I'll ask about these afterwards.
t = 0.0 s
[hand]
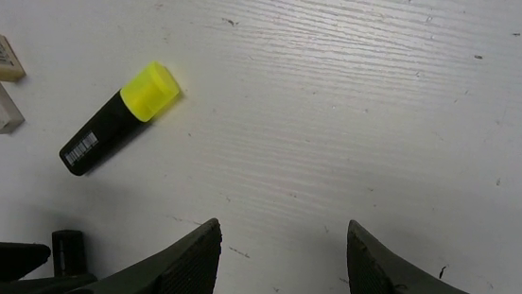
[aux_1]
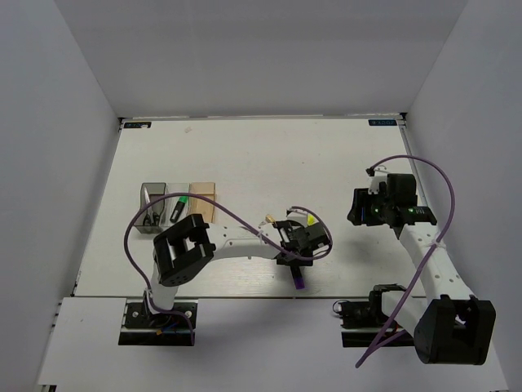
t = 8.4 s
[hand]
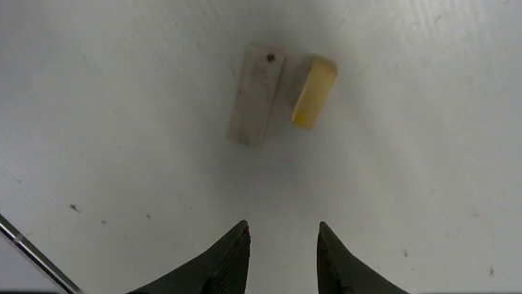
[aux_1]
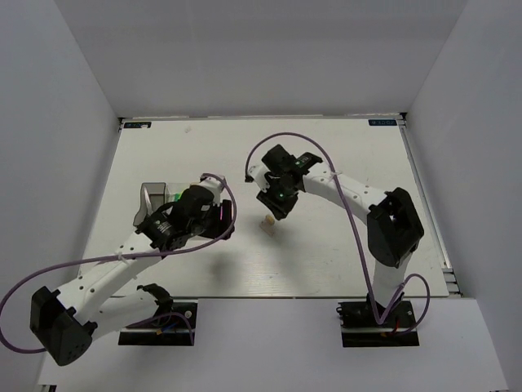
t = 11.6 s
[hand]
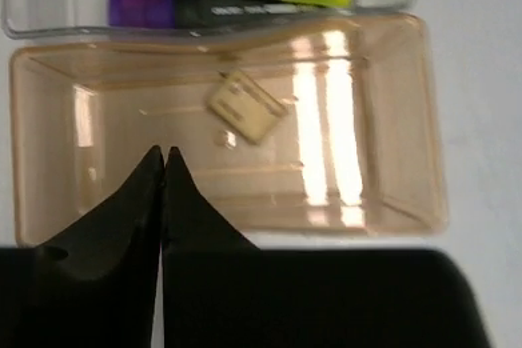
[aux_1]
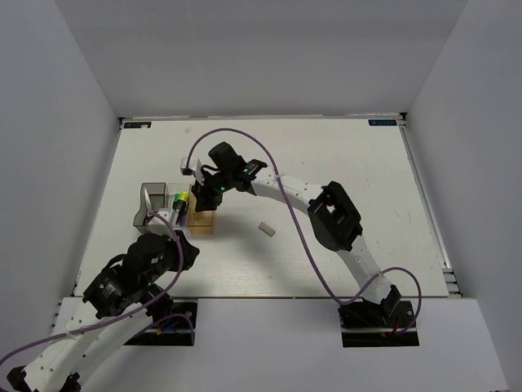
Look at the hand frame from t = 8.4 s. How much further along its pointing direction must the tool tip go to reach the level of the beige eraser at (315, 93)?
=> 6.9 centimetres
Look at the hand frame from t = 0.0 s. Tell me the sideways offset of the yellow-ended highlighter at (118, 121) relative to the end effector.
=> left by 11.5 centimetres
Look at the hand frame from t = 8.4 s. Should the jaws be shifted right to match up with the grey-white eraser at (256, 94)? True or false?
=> false
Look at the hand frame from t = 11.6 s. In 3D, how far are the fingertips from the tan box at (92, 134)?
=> 12.5 centimetres
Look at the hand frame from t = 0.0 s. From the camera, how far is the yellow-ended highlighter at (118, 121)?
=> 24.7 centimetres
